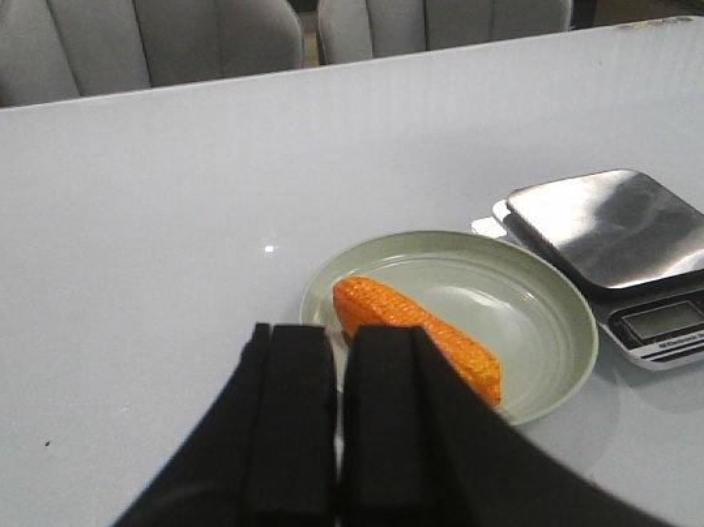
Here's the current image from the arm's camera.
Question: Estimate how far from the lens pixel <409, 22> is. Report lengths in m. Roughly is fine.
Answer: Looks like 1.24 meters.

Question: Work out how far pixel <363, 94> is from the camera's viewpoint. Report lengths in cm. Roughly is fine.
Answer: Roughly 83 centimeters.

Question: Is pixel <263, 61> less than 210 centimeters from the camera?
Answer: Yep.

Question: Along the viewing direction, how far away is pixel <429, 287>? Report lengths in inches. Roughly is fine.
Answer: It's roughly 20 inches from the lens.

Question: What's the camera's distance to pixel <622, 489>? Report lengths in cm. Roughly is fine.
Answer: Maybe 37 centimeters.

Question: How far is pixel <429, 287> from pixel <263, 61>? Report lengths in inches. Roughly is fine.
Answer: Roughly 29 inches in a straight line.

